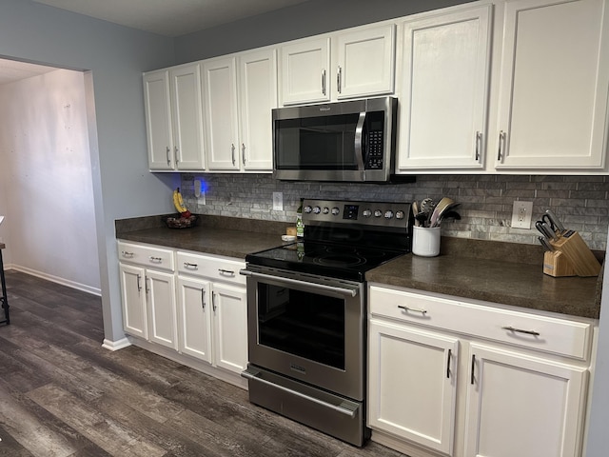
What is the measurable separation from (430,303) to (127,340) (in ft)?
8.37

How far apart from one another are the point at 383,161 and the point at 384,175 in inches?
2.9

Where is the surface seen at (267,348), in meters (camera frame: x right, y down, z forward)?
(-0.21, 0.68, 2.44)

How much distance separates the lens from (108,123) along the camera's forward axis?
10.4 feet

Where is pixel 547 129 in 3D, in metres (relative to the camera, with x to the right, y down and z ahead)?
(1.03, -0.42, 1.83)

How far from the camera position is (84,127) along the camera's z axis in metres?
4.37

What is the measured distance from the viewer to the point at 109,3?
2744 millimetres

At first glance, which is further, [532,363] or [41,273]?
[41,273]

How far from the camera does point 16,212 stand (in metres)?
5.66

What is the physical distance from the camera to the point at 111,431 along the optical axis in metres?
2.31

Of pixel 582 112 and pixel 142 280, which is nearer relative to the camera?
pixel 582 112

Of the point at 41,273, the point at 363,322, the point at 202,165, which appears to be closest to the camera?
the point at 363,322

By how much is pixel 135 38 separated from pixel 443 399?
10.6 feet

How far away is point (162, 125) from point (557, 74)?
261cm

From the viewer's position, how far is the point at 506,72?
6.19 feet

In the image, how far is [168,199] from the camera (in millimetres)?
3646

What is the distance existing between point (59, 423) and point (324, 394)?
4.86 feet

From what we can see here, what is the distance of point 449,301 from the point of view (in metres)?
1.83

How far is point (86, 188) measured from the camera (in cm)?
452

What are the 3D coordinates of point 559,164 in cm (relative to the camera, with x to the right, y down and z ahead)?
(107, -27, 182)

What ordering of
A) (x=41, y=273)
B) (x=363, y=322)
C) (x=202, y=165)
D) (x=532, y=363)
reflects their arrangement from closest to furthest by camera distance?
(x=532, y=363), (x=363, y=322), (x=202, y=165), (x=41, y=273)

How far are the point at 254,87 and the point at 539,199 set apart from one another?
1.75m

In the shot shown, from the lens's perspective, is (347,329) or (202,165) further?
(202,165)
